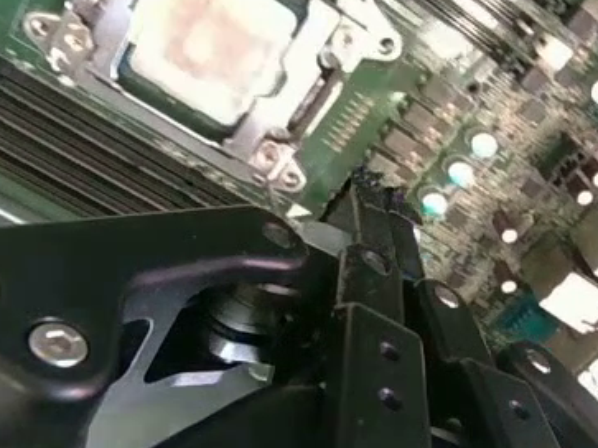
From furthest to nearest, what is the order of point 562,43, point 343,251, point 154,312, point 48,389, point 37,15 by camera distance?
1. point 37,15
2. point 562,43
3. point 343,251
4. point 154,312
5. point 48,389

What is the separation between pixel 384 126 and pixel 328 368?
0.145 m

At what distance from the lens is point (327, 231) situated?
134mm

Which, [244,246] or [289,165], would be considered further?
[289,165]

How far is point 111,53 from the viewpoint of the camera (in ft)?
0.679

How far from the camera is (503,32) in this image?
20.3cm

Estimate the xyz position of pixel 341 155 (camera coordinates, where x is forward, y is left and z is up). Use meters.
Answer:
(0.227, -0.015, 0.023)

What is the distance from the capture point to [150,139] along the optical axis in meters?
0.227

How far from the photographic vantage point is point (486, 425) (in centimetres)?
8.6

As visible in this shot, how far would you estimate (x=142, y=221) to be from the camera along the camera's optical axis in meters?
0.097

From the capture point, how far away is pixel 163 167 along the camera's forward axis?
22.9cm

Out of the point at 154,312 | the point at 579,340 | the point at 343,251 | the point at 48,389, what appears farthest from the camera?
the point at 579,340

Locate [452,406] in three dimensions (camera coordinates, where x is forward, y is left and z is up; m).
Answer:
(0.097, -0.023, -0.028)

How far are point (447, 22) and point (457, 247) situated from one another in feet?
0.271

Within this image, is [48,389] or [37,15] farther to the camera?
[37,15]

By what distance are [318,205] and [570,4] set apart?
0.339 feet

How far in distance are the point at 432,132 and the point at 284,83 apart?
53mm

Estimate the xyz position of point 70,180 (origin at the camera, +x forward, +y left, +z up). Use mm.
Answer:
(234, 80, 15)

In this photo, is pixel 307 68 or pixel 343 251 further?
pixel 307 68

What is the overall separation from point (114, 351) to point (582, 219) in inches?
8.00

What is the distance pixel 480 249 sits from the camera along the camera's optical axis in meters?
0.243

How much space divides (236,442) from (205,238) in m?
0.036

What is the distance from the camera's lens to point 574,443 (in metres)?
0.100
